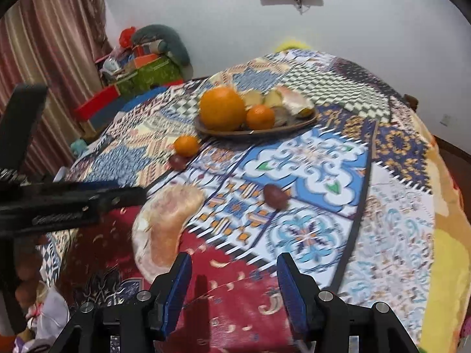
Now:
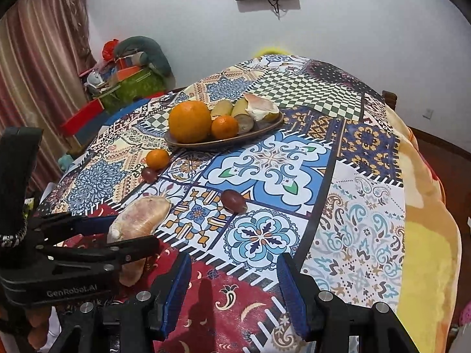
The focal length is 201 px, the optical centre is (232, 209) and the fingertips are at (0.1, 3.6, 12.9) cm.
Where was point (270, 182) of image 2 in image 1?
[311, 179]
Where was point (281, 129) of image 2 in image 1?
[317, 125]
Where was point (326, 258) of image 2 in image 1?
[368, 261]
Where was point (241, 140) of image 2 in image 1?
[278, 132]
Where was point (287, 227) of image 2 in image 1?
[332, 228]
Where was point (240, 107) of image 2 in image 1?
[273, 99]
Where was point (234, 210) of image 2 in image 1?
[276, 206]
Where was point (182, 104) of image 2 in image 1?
[213, 91]
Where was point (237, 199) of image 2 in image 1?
[279, 194]
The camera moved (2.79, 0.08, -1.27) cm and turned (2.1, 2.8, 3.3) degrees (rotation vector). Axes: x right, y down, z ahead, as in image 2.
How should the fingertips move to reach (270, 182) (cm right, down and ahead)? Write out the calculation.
Same point in image 1: (311, 179)
Lens distortion: too large to triangulate
Depth by eye ≈ 20.1 cm
Right of the camera = (x - centre x) * depth / focal length = (270 - 232) * 20.1 / 201 = 3.8 cm
Down from the camera = (y - centre y) * depth / focal length = (182 - 209) * 20.1 / 201 = -2.7 cm
From the fingertips = (right, down, depth) - fingertips = (3.8, -2.7, 20.1) - (0.1, 3.6, 12.9) = (3.7, -6.3, 7.2) cm
Would closing now pinch that exact spot? no
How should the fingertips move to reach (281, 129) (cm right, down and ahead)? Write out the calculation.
Same point in image 1: (317, 125)
Lens distortion: too large to triangulate
Depth by eye ≈ 26.5 cm
Right of the camera ≈ 7.0 cm
Down from the camera ≈ -11.5 cm
From the fingertips = (right, down, depth) - fingertips = (7.0, -11.5, 26.5) - (0.1, 3.6, 12.9) = (6.9, -15.1, 13.6) cm
Would closing now pinch that exact spot? no
